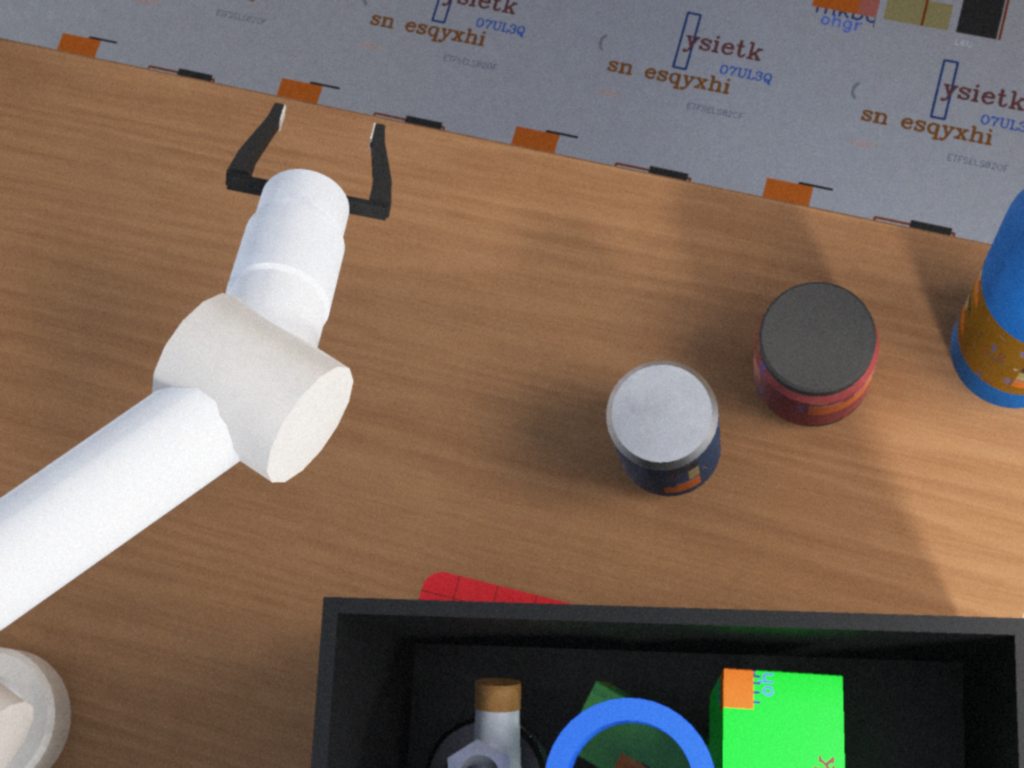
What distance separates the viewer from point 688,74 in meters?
2.149

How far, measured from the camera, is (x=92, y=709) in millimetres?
1135

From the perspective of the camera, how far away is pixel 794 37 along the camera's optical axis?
2138 mm

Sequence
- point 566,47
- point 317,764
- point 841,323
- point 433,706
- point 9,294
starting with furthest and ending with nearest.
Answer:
point 566,47, point 9,294, point 433,706, point 841,323, point 317,764

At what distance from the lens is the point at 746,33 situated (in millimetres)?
2151

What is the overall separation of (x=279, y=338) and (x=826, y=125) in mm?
1388

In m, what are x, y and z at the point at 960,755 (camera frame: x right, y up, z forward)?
(0.302, -0.250, 1.034)

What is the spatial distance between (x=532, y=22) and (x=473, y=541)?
1254 millimetres

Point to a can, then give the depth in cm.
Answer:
(665,427), 101.0 cm

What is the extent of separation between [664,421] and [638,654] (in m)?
0.180

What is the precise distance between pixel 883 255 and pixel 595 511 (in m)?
0.283

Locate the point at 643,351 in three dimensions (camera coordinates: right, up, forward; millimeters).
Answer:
(97, 24, 1139)

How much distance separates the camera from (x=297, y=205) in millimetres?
959

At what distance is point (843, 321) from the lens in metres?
1.024

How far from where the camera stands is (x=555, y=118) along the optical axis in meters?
2.162

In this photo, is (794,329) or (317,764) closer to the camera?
(317,764)

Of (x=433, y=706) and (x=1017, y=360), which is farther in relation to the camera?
(x=433, y=706)

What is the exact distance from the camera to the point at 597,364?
3.747 ft
